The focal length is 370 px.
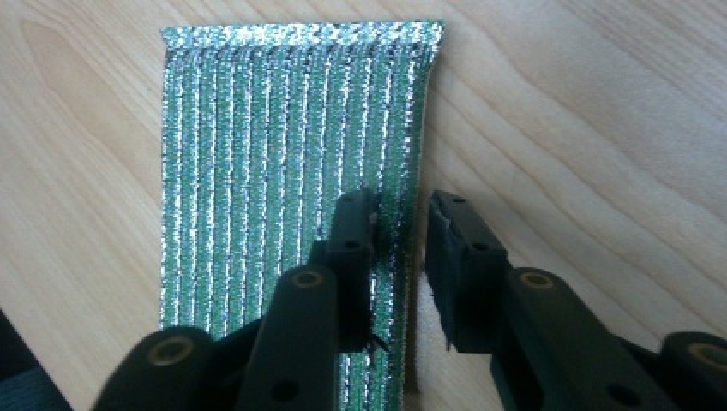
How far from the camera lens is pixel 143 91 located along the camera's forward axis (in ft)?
0.493

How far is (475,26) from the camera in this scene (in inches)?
4.26

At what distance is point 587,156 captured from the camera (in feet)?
0.335

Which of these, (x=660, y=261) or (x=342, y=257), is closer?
(x=342, y=257)

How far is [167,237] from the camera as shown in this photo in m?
0.144

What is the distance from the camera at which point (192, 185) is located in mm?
128

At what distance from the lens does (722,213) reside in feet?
0.308

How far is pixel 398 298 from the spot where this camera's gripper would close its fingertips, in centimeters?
2.2

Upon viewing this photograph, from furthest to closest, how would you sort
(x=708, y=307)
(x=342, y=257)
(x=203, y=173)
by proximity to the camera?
(x=203, y=173)
(x=708, y=307)
(x=342, y=257)

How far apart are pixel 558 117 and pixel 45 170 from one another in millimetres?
215

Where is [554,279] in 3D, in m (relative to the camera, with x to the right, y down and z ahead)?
(0.036, 0.014, 0.069)

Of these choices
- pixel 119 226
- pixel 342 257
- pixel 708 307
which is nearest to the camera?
pixel 342 257

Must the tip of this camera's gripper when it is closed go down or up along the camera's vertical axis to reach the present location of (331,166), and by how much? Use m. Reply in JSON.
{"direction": "up", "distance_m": 0.017}

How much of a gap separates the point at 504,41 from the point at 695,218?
0.068 m

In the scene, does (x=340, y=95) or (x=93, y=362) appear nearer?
(x=340, y=95)

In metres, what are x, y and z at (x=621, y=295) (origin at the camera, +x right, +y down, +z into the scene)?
(0.072, 0.025, 0.102)

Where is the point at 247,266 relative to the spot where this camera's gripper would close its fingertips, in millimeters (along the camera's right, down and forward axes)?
(-47, 14, 10)

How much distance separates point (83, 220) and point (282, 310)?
156mm

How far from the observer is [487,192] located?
11.1cm

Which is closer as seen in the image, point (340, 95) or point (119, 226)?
point (340, 95)

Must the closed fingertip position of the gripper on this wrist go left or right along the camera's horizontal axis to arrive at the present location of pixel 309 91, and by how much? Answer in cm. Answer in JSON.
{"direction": "left", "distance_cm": 2.4}

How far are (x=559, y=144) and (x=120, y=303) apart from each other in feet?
0.604

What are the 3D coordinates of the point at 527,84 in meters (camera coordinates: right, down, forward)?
(0.047, -0.034, 0.105)

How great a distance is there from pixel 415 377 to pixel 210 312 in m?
0.074

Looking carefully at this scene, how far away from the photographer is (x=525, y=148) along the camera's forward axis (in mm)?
107

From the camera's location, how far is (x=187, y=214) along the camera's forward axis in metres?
0.133

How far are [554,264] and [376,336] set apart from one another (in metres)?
0.058
